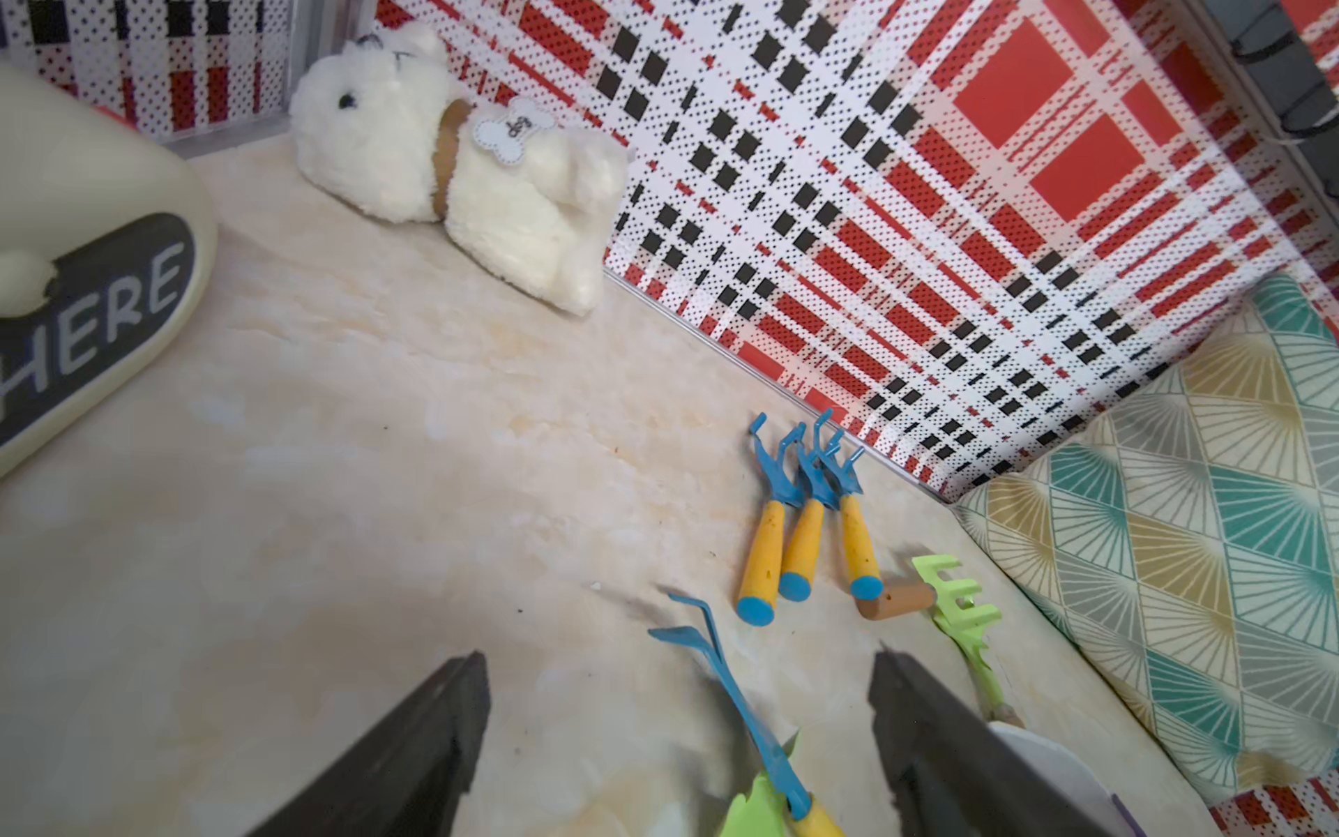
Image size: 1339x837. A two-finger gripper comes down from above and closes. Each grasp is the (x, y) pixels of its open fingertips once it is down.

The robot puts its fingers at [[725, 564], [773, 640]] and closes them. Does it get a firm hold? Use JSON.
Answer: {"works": true}

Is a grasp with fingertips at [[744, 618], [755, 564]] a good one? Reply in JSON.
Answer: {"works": false, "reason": "finger_hits_object"}

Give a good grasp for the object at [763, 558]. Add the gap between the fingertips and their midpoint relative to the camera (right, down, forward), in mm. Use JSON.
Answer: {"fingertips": [[723, 557], [780, 607]], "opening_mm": 55, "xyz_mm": [54, 113, 336]}

